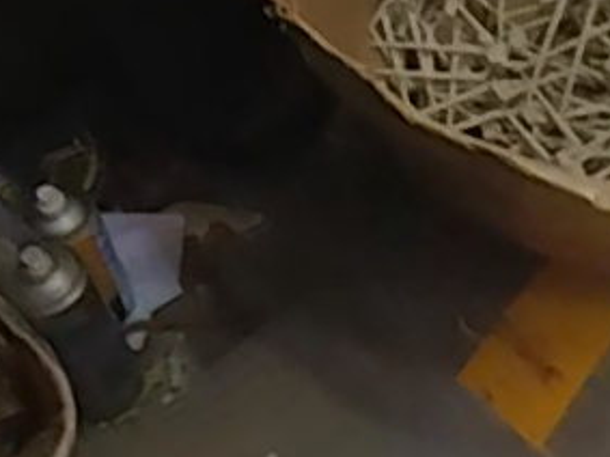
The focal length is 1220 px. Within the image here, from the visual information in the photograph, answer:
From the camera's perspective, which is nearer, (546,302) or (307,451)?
(307,451)

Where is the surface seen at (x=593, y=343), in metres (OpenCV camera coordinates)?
(0.276, 0.111, 1.154)

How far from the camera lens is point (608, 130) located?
3.956 feet

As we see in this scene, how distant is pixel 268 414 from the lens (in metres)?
0.99

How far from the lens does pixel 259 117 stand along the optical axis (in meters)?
1.26

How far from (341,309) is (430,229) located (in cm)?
11.9

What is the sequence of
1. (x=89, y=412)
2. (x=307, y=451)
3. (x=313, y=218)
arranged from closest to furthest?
1. (x=307, y=451)
2. (x=89, y=412)
3. (x=313, y=218)

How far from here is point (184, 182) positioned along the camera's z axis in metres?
1.29

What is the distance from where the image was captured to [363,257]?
1216mm

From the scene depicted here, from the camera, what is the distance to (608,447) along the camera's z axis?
42.46 inches

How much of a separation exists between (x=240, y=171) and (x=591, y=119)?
36.8 cm

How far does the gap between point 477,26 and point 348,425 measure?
1.611 feet

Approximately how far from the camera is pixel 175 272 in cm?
125.8

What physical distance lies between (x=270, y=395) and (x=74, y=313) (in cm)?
17.5

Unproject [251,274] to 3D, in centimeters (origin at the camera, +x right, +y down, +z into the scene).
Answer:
(-5.3, 4.6, 124.2)

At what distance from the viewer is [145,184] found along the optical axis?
128.7 cm

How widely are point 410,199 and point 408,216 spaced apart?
0.02 m

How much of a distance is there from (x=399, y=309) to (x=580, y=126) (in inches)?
10.25

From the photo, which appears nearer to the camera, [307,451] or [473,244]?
[307,451]

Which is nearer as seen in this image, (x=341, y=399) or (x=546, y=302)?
(x=341, y=399)

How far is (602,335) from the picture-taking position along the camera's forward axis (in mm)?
1157

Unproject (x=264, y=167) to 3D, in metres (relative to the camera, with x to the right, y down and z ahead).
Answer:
(-0.042, -0.065, 1.280)

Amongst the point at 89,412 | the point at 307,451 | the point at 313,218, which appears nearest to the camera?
the point at 307,451
